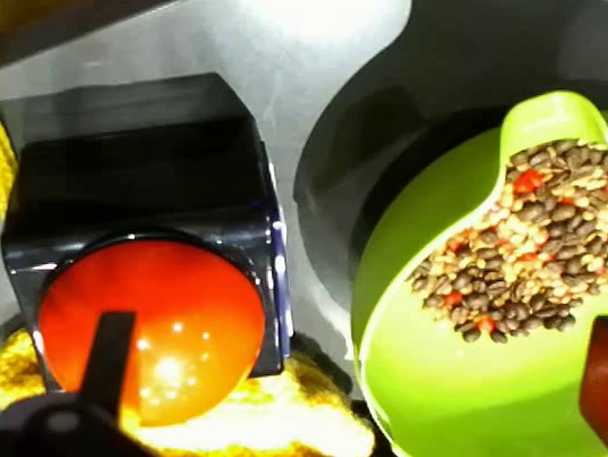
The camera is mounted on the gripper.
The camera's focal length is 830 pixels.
How far into the scene is the point at x=272, y=405, counting from the camera? Answer in meters.
Answer:
0.414 metres
Point to a button.
Answer:
x=211, y=331
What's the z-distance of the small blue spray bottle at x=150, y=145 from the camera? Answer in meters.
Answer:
Not in this picture
